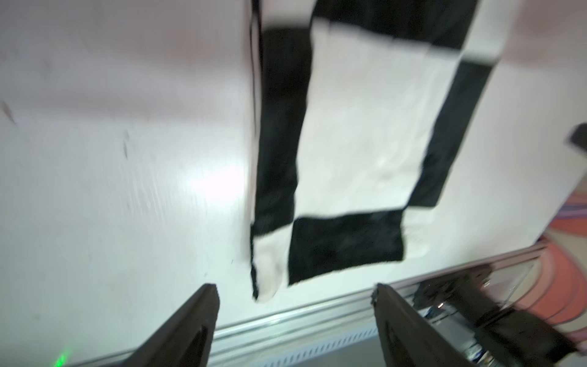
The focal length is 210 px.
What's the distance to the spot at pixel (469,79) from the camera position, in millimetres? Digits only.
206
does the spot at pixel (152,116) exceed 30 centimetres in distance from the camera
no
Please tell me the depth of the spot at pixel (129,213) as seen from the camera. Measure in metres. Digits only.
0.164
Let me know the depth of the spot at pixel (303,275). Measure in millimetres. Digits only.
238
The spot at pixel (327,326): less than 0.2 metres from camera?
no
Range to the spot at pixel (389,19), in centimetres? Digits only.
15.4
